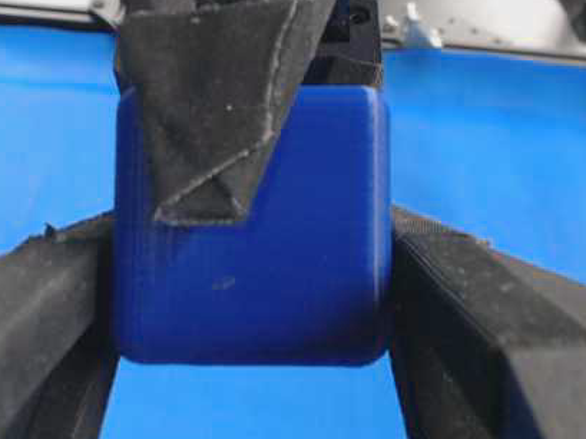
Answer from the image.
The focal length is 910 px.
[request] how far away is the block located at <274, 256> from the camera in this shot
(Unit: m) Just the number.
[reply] 0.126
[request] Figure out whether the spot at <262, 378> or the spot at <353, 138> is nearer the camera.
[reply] spot at <353, 138>
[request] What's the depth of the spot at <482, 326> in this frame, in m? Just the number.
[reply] 0.106
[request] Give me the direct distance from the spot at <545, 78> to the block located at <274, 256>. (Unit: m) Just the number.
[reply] 0.563
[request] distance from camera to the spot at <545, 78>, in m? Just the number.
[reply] 0.649
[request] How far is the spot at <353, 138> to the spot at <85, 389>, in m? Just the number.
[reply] 0.054
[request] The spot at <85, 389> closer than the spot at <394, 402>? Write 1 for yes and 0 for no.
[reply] 1
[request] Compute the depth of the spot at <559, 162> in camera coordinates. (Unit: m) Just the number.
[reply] 0.619
